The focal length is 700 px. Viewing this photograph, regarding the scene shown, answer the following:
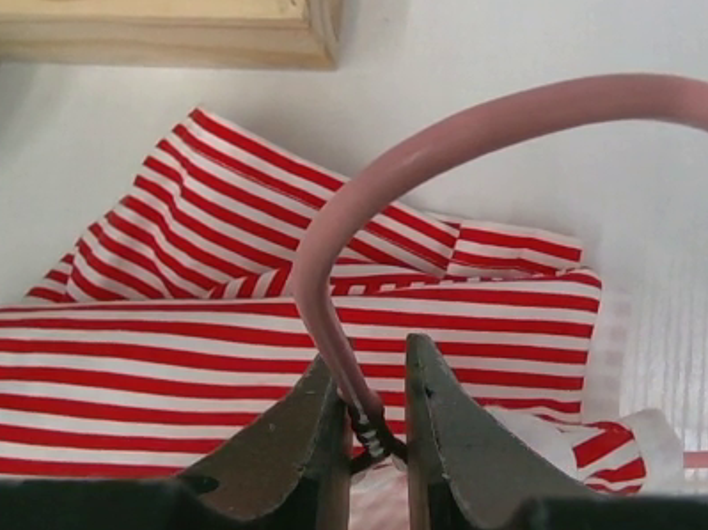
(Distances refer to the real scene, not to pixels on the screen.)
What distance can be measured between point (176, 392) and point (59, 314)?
0.171ft

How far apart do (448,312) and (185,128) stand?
5.18 inches

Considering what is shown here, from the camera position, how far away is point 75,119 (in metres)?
0.337

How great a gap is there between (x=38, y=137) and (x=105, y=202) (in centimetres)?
5.0

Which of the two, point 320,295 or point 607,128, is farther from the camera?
point 607,128

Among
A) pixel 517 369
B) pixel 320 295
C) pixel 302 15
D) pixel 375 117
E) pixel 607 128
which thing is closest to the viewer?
pixel 320 295

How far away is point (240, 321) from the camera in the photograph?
0.239 meters

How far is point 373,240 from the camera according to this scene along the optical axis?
0.936 ft

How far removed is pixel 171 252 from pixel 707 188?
216 mm

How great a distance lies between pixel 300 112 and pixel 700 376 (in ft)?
0.657

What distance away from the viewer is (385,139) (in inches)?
11.89

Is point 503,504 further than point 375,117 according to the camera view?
No

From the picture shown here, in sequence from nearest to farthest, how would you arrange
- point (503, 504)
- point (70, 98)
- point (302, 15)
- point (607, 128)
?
point (503, 504)
point (302, 15)
point (607, 128)
point (70, 98)

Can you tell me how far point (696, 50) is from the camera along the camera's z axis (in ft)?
0.910

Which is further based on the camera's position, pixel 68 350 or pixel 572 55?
pixel 572 55

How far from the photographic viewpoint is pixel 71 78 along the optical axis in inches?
13.37

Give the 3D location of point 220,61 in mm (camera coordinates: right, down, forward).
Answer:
(-59, -91, 313)

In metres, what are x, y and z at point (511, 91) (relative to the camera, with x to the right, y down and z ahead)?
(0.068, -0.074, 0.293)

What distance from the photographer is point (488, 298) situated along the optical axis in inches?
9.45

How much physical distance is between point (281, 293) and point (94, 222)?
113 millimetres

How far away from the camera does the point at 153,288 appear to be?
0.289 meters

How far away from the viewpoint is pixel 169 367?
0.238 metres

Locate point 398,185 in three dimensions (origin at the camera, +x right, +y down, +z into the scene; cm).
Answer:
(0.5, -1.0, 8.4)
